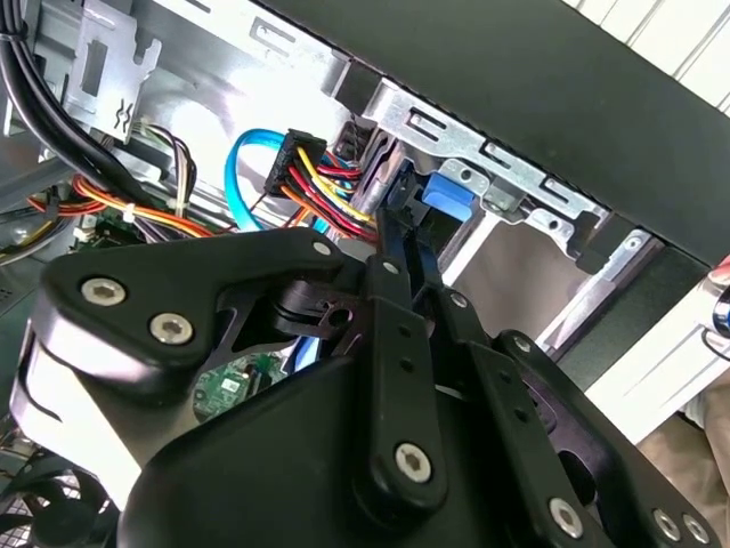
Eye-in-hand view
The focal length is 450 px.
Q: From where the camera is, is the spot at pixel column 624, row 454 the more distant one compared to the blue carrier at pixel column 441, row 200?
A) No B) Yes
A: A
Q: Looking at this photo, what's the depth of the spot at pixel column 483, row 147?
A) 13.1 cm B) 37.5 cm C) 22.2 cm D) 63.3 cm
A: A
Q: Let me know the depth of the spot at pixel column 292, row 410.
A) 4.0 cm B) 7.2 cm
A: B
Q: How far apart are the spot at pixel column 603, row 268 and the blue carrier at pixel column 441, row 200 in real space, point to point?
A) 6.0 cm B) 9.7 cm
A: A
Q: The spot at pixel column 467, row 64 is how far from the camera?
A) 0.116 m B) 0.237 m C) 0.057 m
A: A
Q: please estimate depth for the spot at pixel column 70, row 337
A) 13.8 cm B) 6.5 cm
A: B
